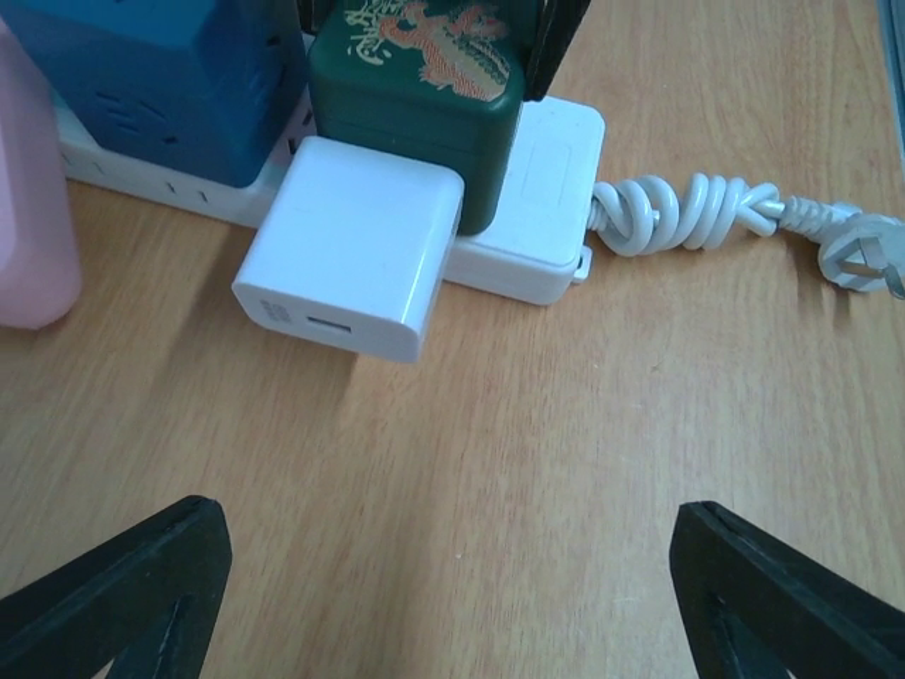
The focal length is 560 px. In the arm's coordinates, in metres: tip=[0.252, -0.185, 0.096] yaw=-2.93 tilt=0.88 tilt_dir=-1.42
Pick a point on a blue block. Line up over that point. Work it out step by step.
Blue block: at (157, 85)
Going straight down, the gripper lands at: (434, 556)
Error right in the image ≈ -0.083 m
Error up in the image ≈ 0.118 m
Image right, in the arm's axes = (cos(yaw), sin(yaw)) = (cos(-2.93), sin(-2.93)) = (-0.978, -0.210)
Image up, in the arm's axes = (-sin(yaw), cos(yaw)) = (0.210, -0.978)
Move = error right * image right + error up * image up = -0.083 * (-0.978, -0.210) + 0.118 * (0.210, -0.978) = (0.106, -0.098) m
New position = tip + move = (0.252, -0.185) + (0.106, -0.098) = (0.358, -0.283) m
Length of the move = sqrt(0.106^2 + (-0.098)^2) = 0.144 m
Lined up to begin with (within 0.02 m)? 0.144 >= 0.02, so no
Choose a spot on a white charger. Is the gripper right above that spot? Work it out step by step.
White charger: at (355, 255)
Going straight down, the gripper lands at: (434, 556)
Error right in the image ≈ -0.024 m
Error up in the image ≈ 0.070 m
Image right, in the arm's axes = (cos(yaw), sin(yaw)) = (cos(-2.93), sin(-2.93)) = (-0.978, -0.210)
Image up, in the arm's axes = (-sin(yaw), cos(yaw)) = (0.210, -0.978)
Move = error right * image right + error up * image up = -0.024 * (-0.978, -0.210) + 0.070 * (0.210, -0.978) = (0.038, -0.063) m
New position = tip + move = (0.252, -0.185) + (0.038, -0.063) = (0.290, -0.248) m
Length of the move = sqrt(0.038^2 + (-0.063)^2) = 0.074 m
Lined up (within 0.02 m)? 0.074 >= 0.02, so no
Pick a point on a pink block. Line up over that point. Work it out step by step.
Pink block: at (28, 212)
Going straight down, the gripper lands at: (434, 556)
Error right in the image ≈ -0.119 m
Error up in the image ≈ 0.086 m
Image right, in the arm's axes = (cos(yaw), sin(yaw)) = (cos(-2.93), sin(-2.93)) = (-0.978, -0.210)
Image up, in the arm's axes = (-sin(yaw), cos(yaw)) = (0.210, -0.978)
Move = error right * image right + error up * image up = -0.119 * (-0.978, -0.210) + 0.086 * (0.210, -0.978) = (0.134, -0.059) m
New position = tip + move = (0.252, -0.185) + (0.134, -0.059) = (0.386, -0.244) m
Length of the move = sqrt(0.134^2 + (-0.059)^2) = 0.146 m
Lined up to begin with (within 0.02 m)? 0.146 >= 0.02, so no
